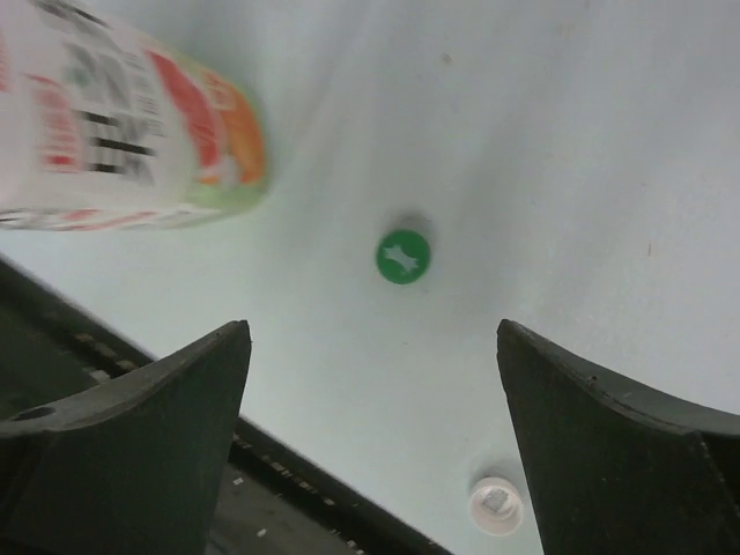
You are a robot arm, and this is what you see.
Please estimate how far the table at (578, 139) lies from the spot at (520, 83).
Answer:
approximately 1.6 in
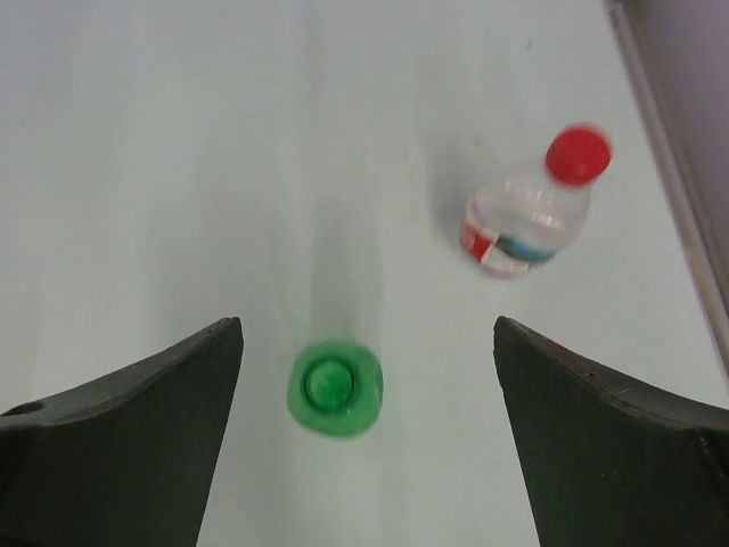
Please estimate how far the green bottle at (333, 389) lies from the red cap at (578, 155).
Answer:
approximately 6.9 in
